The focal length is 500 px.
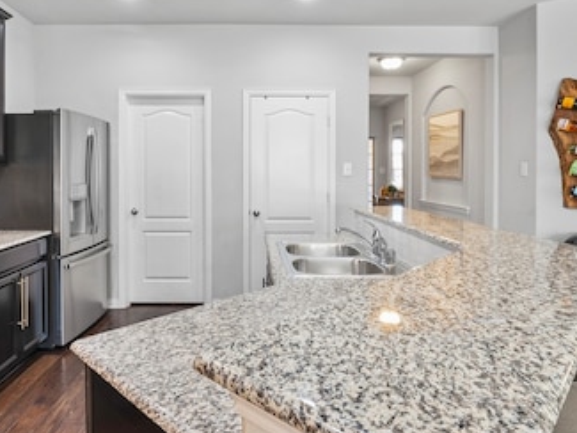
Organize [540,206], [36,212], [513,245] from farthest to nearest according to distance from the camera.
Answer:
1. [540,206]
2. [36,212]
3. [513,245]

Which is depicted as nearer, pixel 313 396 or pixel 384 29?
pixel 313 396

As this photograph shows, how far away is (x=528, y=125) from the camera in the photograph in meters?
4.03

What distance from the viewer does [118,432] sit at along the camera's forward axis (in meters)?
0.97

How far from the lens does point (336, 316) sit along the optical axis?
0.69m

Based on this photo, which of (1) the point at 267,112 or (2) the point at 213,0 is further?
(1) the point at 267,112

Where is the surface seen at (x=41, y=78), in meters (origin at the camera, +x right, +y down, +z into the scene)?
(-2.15, -1.20, 4.13)

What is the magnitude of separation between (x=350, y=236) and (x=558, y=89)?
202cm

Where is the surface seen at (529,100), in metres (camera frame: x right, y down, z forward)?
(1.85, -0.91, 4.00)

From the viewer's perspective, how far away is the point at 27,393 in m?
2.78

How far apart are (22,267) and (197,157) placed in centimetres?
184

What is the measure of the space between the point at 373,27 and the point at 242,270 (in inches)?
95.1

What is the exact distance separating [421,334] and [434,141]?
19.3 feet

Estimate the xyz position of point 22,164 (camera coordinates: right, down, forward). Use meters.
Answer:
(-1.83, -0.36, 3.28)

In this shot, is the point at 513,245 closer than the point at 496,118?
Yes

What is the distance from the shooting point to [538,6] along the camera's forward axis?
12.5 feet

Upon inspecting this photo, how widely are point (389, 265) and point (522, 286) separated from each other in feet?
4.59

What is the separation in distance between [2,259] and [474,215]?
4.18m

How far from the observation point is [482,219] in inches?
194

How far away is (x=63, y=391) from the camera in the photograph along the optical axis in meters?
2.82

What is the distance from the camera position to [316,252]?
9.69 ft

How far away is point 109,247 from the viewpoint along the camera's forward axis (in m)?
4.14

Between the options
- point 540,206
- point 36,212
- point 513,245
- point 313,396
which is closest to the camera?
point 313,396
